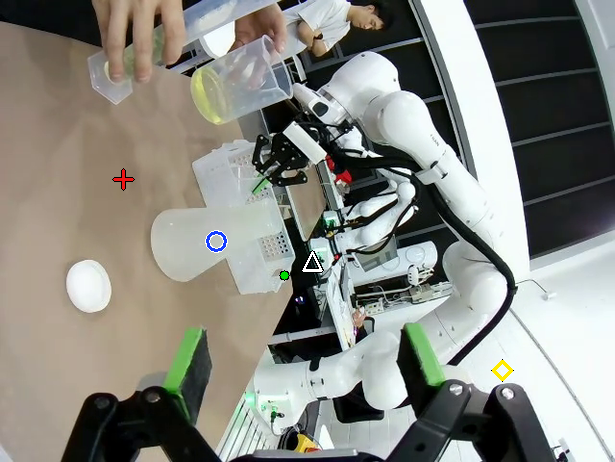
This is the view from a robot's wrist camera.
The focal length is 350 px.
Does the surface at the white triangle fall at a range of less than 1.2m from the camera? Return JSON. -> {"answer": false}
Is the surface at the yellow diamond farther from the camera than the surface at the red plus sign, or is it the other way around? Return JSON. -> {"answer": "surface at the yellow diamond"}
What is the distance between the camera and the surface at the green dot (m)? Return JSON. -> {"answer_m": 0.71}
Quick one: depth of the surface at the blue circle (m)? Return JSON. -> {"answer_m": 0.42}
